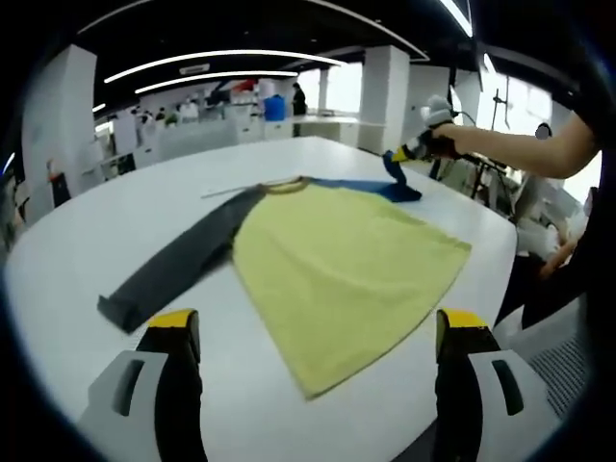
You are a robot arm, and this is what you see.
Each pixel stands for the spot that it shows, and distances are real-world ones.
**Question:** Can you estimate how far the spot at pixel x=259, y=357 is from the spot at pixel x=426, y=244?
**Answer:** Straight line: 31.9 cm.

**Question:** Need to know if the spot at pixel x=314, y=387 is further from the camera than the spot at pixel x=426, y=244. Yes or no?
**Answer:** no

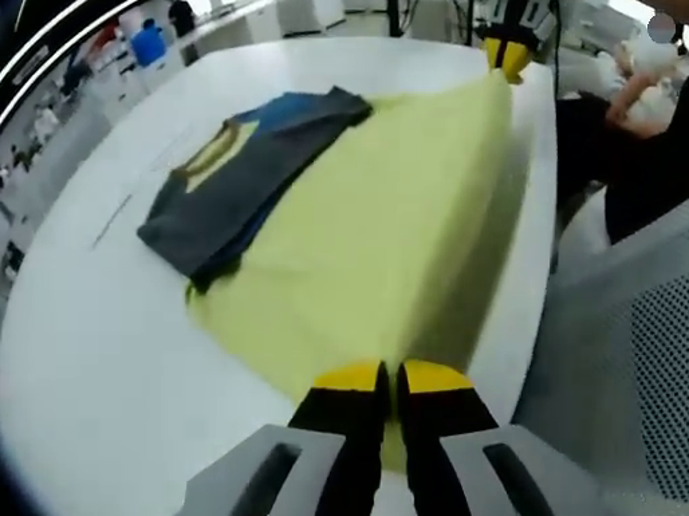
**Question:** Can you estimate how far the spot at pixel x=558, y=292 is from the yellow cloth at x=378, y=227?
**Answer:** Straight line: 16.4 cm.

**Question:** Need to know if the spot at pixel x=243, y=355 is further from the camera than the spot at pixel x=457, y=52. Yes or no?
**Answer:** no

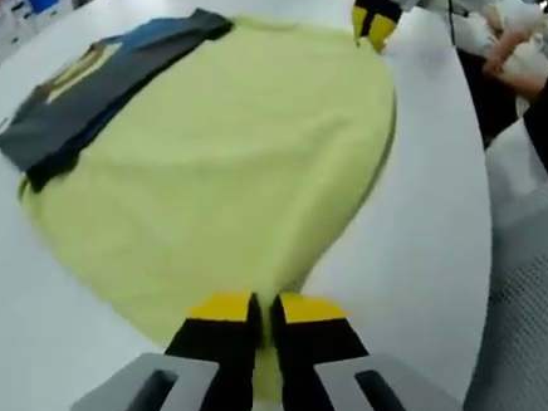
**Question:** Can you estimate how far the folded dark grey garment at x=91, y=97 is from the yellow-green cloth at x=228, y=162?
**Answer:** Straight line: 18.8 cm.

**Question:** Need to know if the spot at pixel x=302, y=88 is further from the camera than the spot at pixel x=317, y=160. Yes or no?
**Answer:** yes

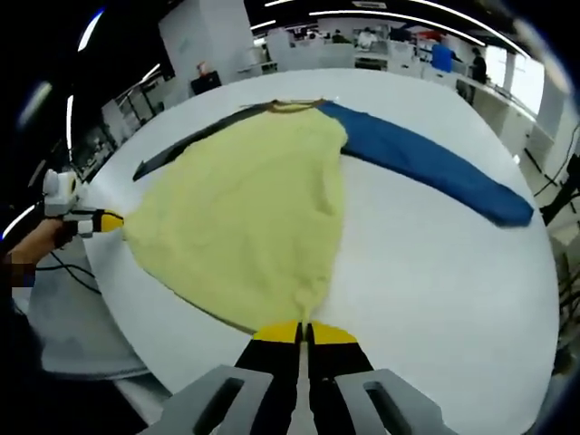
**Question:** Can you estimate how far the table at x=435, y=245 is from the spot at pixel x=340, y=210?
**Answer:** Straight line: 9.7 cm.

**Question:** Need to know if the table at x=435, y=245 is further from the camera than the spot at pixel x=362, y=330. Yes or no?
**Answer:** yes

